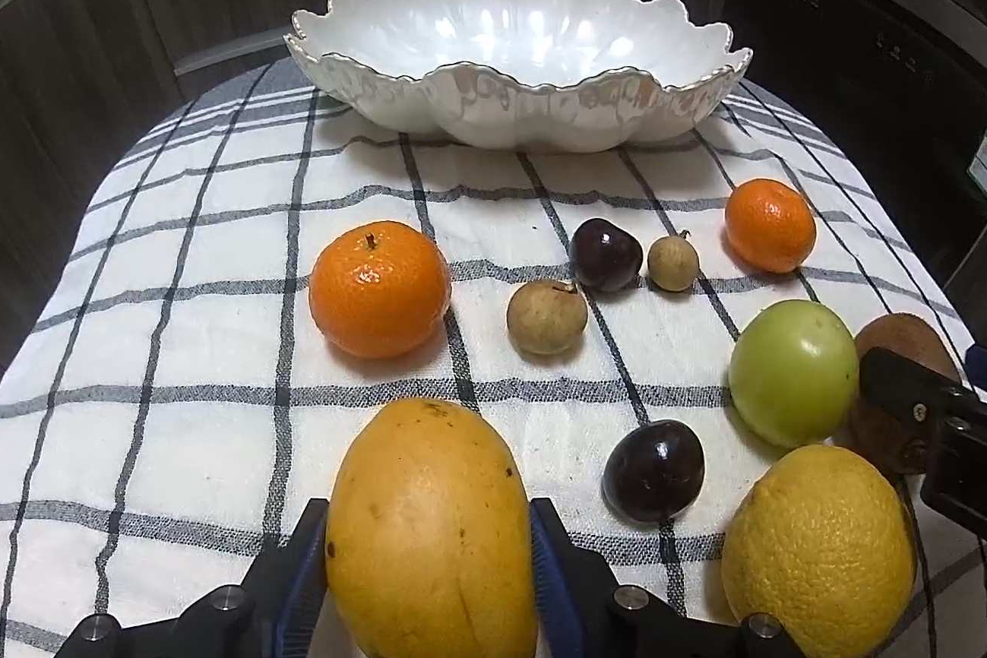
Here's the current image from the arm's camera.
Question: If the photo were cut vertically halfway between the dimpled orange tangerine at x=379, y=289 and the smaller tangerine at x=770, y=225, would the smaller tangerine at x=770, y=225 be on the right or left piece?
Answer: Right.

Question: Starting at the smaller tangerine at x=770, y=225 in the picture, which horizontal direction leads away from the smooth yellow-orange mango, left or right?
Answer: Right.

Question: In a depth map where nearer surfaces are rendered brighter, which of the dimpled orange tangerine at x=379, y=289 or the smooth yellow-orange mango would appear darker?
Answer: The dimpled orange tangerine.

Question: Which side of the smaller longan at x=672, y=263, left or right, should a spoon go if it must sit between the smaller longan at x=672, y=263 and the smooth yellow-orange mango in the picture?
Answer: Left.

Question: If some code reports x(the dimpled orange tangerine at x=379, y=289) > x(the smaller longan at x=672, y=263) for this photo, which way across the image, left or right, does its x-axis run?
Answer: Left.

Question: Suppose the smaller longan at x=672, y=263 and the smooth yellow-orange mango were shifted, keeping their distances from the camera, so it looked straight through both. Which would be in front, the smooth yellow-orange mango or the smaller longan at x=672, y=263?
Answer: The smooth yellow-orange mango.

